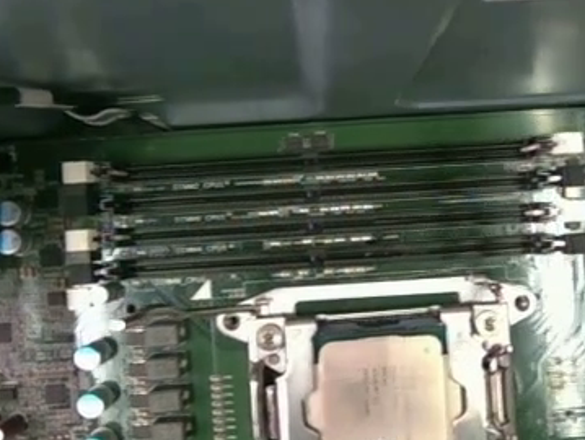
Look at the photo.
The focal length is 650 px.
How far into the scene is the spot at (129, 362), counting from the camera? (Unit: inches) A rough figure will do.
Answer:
about 8 in
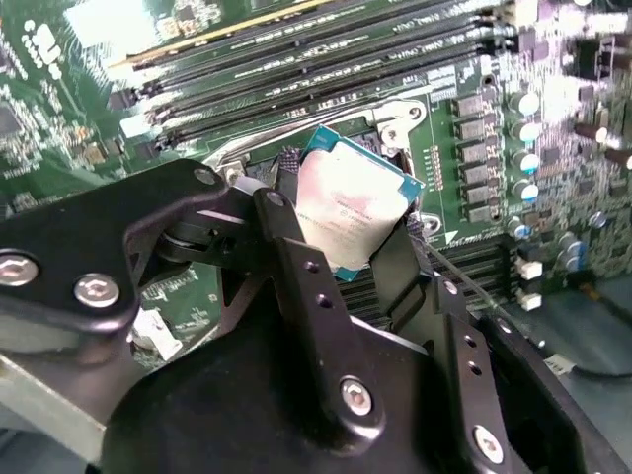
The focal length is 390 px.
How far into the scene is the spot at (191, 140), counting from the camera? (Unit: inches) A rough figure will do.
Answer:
about 7 in
